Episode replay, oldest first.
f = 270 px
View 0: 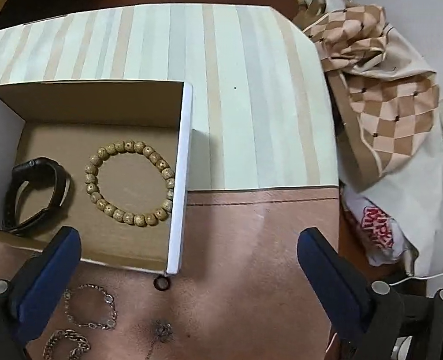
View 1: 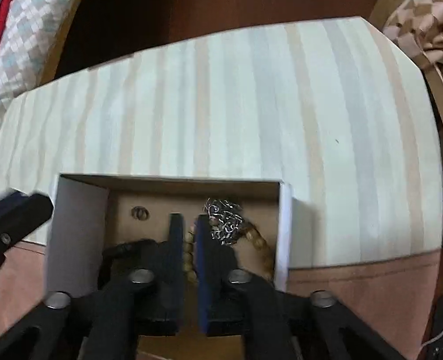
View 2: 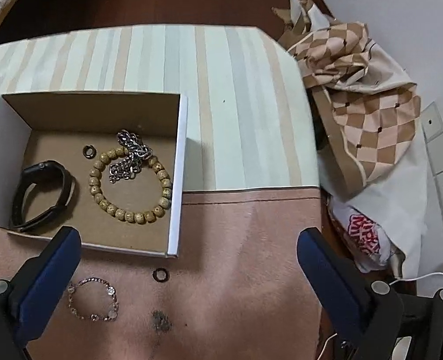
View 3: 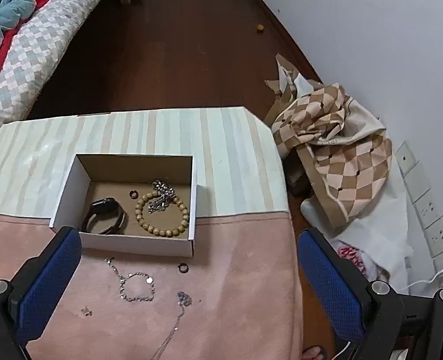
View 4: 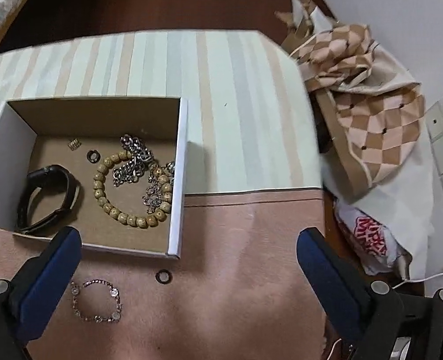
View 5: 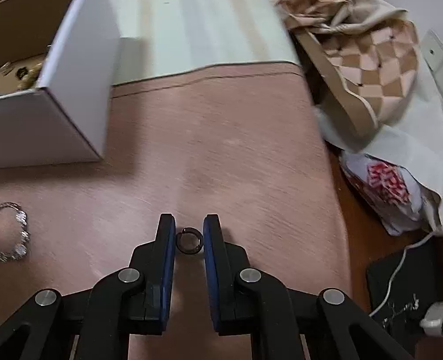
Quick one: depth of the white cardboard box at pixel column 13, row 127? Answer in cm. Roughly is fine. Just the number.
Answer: 11
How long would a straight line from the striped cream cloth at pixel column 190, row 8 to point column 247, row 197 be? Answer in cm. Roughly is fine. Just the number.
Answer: 18
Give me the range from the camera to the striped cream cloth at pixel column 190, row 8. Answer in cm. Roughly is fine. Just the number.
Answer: 21
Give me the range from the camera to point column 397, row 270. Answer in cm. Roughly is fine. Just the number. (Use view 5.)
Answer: 51
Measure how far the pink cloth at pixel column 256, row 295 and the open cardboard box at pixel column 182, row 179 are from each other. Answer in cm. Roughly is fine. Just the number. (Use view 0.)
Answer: 12
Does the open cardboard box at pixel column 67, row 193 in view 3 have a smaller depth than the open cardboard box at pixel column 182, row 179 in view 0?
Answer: No
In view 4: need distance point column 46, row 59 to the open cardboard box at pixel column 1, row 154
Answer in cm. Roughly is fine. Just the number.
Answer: 18
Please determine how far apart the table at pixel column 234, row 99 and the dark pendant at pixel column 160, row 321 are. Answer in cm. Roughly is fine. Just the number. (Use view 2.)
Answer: 23
